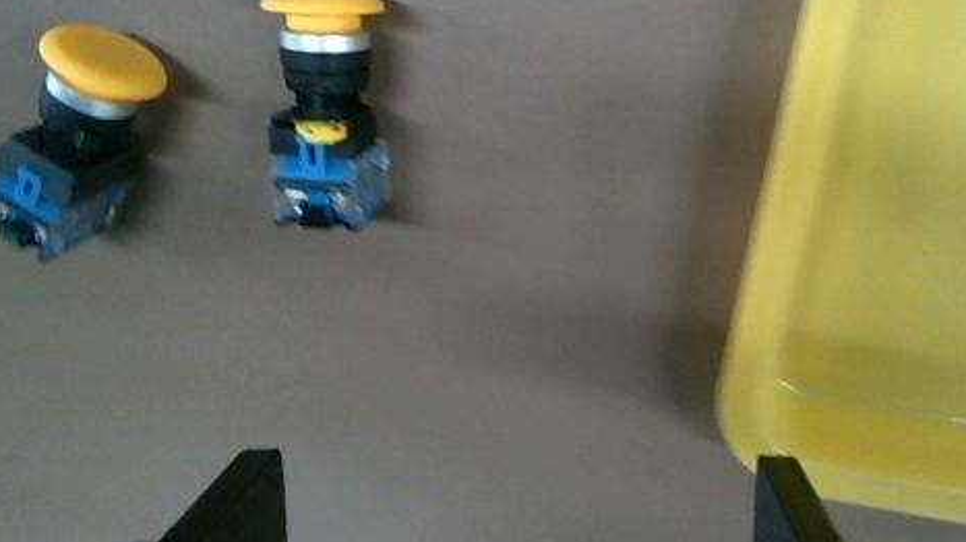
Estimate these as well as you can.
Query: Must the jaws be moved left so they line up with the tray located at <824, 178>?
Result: no
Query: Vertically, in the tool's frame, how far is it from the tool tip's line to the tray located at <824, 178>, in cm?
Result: up 4.7 centimetres
